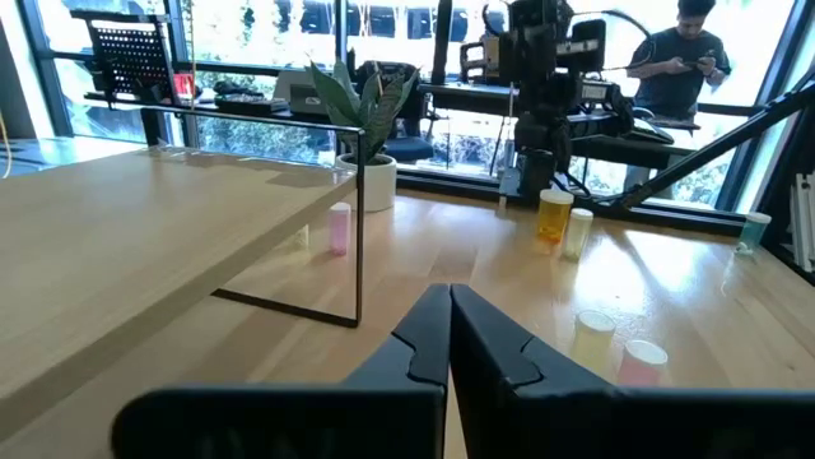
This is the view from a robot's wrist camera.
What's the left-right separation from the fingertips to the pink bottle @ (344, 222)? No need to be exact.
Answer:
9 centimetres left
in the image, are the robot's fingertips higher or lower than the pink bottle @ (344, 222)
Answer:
lower
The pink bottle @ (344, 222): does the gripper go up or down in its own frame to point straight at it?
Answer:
down
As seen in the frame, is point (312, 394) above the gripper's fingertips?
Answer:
no
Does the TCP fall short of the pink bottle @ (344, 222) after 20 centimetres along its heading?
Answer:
yes
